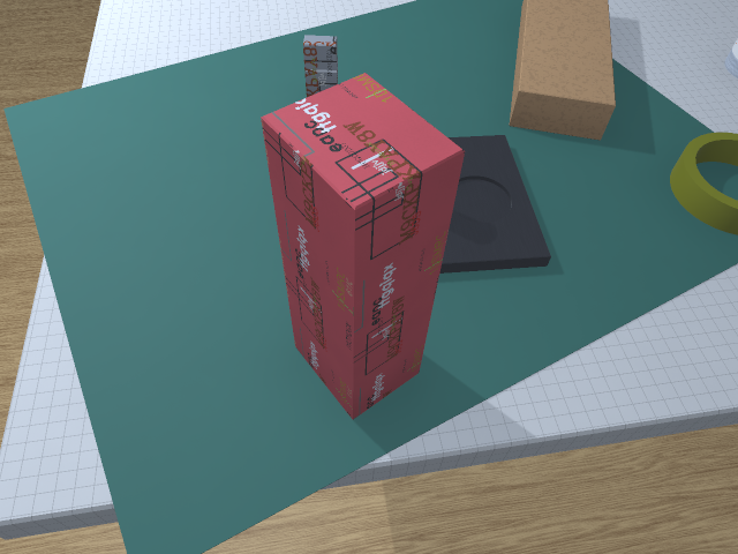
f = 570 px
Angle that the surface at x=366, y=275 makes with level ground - 90 degrees
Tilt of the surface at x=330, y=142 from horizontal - 0 degrees
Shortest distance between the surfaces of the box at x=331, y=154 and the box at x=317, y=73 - 23 centimeters
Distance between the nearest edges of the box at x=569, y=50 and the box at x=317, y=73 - 16 centimeters
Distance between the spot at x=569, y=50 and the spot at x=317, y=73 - 23 centimeters
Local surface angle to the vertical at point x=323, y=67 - 0 degrees
